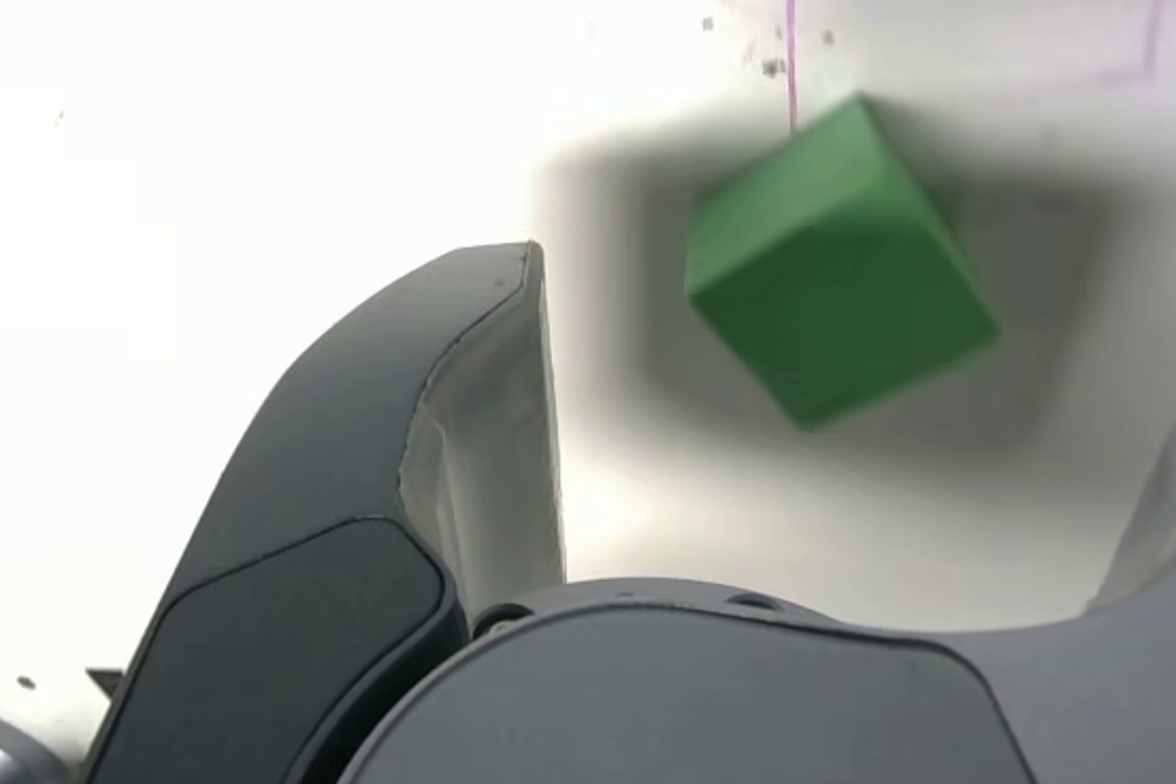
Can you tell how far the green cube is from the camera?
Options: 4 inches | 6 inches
6 inches
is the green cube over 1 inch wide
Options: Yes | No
Yes
